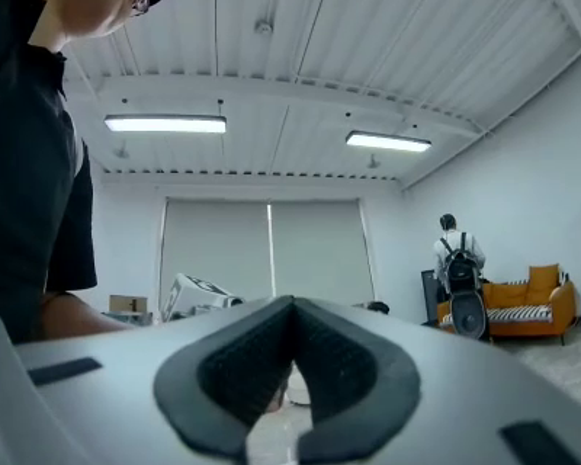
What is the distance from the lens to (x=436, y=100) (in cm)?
196.1

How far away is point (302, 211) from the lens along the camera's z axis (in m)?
3.90

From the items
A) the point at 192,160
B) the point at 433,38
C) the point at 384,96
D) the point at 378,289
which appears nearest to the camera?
the point at 433,38

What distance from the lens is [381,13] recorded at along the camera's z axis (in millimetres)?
1056

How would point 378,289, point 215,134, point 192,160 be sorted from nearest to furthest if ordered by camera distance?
point 215,134 → point 192,160 → point 378,289

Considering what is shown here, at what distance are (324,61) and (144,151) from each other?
2.62 metres

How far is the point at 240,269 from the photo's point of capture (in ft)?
11.41

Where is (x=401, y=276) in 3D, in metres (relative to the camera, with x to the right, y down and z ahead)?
(2.031, 0.867, 3.798)

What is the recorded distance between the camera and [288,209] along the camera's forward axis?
385.8cm

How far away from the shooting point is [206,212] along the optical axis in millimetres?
3552

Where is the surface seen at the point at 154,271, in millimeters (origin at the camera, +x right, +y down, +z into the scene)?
(-2071, 644, 3101)

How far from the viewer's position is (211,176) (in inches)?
134.44

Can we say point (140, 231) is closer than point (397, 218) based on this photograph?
Yes

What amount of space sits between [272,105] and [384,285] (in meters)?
3.40

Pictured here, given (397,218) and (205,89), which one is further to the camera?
(397,218)

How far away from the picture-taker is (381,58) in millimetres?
1472

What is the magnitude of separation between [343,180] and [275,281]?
7.195 ft

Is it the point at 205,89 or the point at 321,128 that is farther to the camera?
the point at 321,128

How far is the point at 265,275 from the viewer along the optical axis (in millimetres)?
3531

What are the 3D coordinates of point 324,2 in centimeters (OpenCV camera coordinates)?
(23.3, -157.5, 99.4)

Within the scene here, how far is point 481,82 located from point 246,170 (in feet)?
11.42

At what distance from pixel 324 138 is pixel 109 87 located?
97.89 inches

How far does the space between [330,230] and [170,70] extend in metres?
3.34
